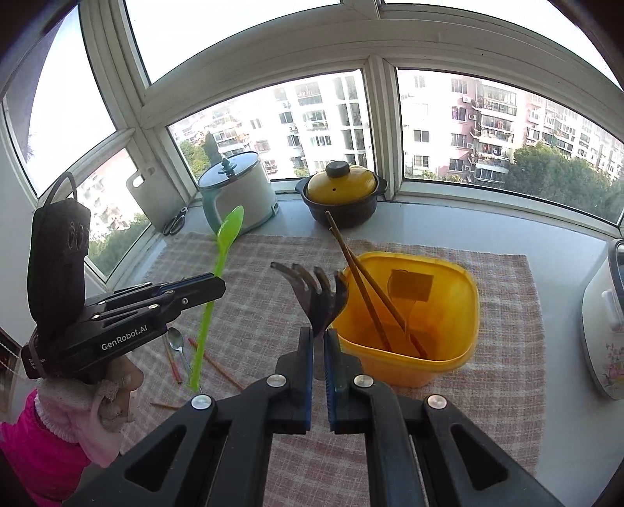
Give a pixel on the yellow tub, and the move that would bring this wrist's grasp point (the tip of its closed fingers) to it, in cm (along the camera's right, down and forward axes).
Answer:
(460,363), offset (12.0, 4.0, 3.1)

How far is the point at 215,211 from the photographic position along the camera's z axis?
47.5 centimetres

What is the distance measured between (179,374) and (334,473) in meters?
0.306

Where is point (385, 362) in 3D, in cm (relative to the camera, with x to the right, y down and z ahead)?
(6.0, 7.6, 18.3)

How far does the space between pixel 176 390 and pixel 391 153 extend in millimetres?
637

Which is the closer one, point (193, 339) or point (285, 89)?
point (193, 339)

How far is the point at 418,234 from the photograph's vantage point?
1.494ft

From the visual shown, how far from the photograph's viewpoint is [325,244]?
484mm

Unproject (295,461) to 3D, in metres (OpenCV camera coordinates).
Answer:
(-0.025, 0.249, 0.240)

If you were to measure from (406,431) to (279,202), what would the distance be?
0.636 m

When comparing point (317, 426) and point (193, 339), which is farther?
point (193, 339)

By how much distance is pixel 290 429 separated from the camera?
6.7 centimetres

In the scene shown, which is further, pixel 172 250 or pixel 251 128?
pixel 172 250

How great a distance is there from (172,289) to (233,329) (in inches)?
10.09

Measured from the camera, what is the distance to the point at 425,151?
0.469 meters

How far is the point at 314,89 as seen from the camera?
1.405ft

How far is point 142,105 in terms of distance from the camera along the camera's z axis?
1.527 feet

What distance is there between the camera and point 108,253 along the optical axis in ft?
1.870
